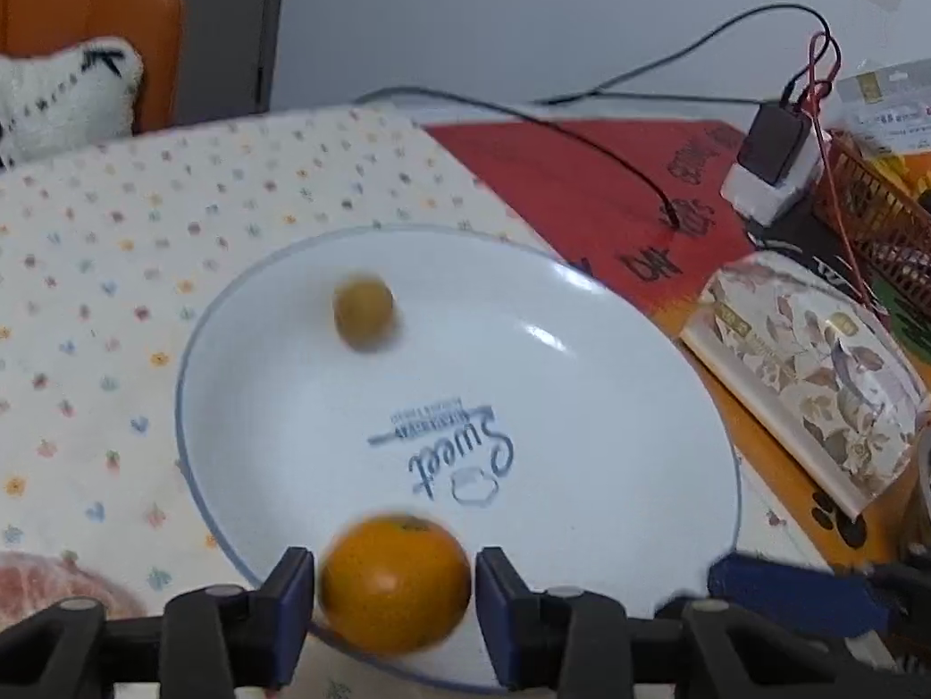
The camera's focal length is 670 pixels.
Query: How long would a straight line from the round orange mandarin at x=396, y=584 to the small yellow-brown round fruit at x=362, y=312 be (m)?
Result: Roughly 0.154 m in a straight line.
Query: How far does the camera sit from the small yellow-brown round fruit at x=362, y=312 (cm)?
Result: Estimated at 27.2 cm.
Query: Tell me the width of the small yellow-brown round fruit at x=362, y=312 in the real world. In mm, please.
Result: Looks like 28 mm.
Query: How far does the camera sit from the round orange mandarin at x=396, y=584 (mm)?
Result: Close to 139 mm.
